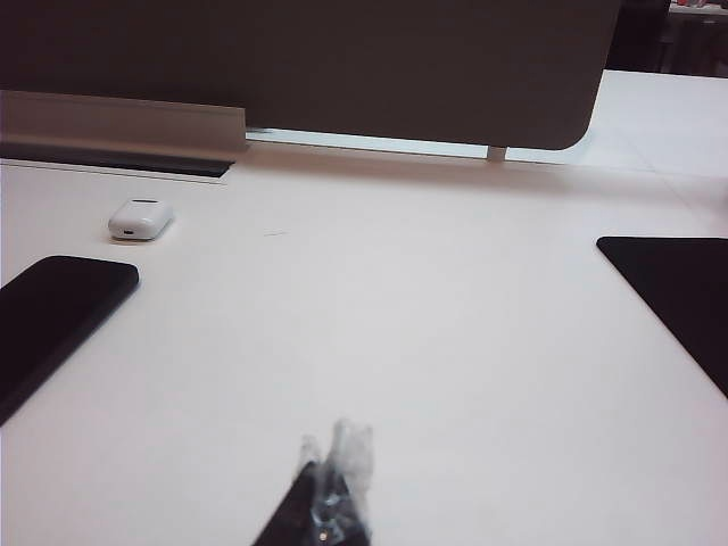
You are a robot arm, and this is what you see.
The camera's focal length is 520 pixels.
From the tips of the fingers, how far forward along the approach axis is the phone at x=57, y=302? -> Roughly 224 millimetres.
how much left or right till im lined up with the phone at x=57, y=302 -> Estimate: 208 millimetres left.
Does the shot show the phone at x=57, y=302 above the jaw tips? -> Yes.
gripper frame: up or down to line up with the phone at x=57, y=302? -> It's down in the gripper's frame.
